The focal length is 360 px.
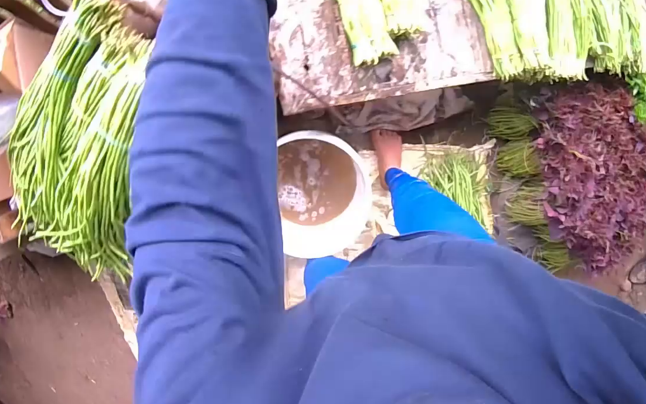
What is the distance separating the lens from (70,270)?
4.271 ft

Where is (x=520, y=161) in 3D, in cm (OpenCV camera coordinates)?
(71.2, -13.3, 115.6)

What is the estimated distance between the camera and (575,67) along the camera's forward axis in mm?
763

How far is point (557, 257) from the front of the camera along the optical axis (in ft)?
4.367

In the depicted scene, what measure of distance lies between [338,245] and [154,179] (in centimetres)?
90.2

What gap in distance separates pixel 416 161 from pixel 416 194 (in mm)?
472

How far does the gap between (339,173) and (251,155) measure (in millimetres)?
870

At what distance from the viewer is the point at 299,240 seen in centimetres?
113.1

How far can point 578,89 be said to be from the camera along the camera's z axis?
0.900 meters

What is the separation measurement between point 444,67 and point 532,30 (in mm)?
257

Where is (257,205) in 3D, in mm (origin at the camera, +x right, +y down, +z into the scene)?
(-45, 3, 247)

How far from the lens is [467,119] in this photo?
4.052ft

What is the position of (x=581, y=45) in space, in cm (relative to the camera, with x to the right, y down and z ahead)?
(72.2, -42.1, 74.4)

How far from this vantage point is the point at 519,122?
1108mm

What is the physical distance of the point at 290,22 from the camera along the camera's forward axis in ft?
2.285

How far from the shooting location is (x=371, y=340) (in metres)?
0.213
